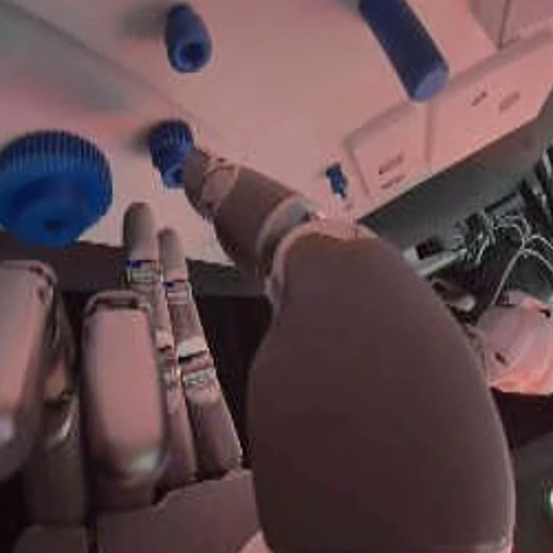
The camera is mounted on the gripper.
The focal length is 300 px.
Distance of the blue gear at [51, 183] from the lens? Maybe 10 cm.
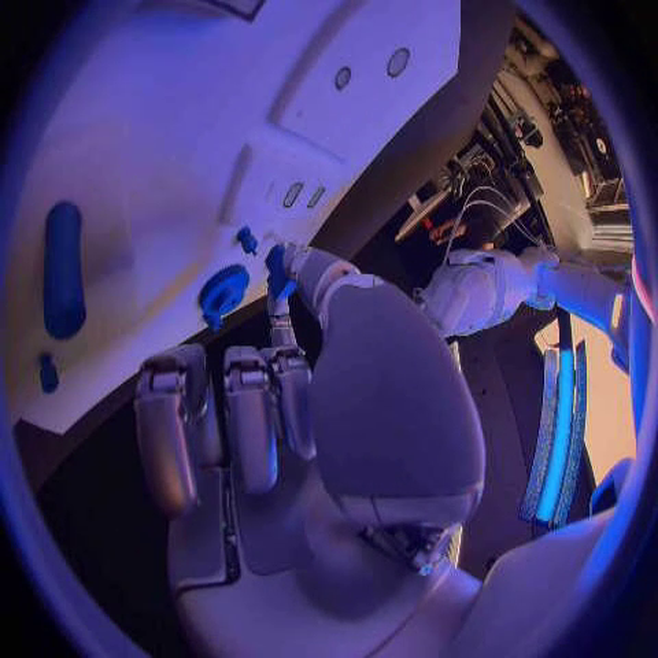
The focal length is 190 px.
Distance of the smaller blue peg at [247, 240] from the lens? Maybe 15 cm.
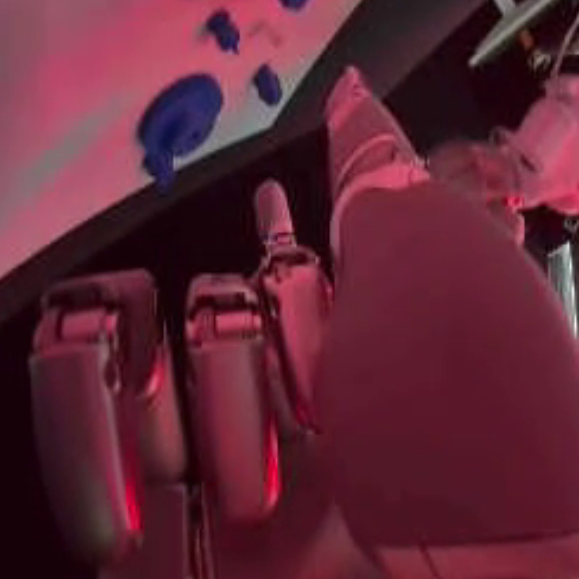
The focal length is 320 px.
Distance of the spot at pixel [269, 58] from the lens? Maybe 22 cm.
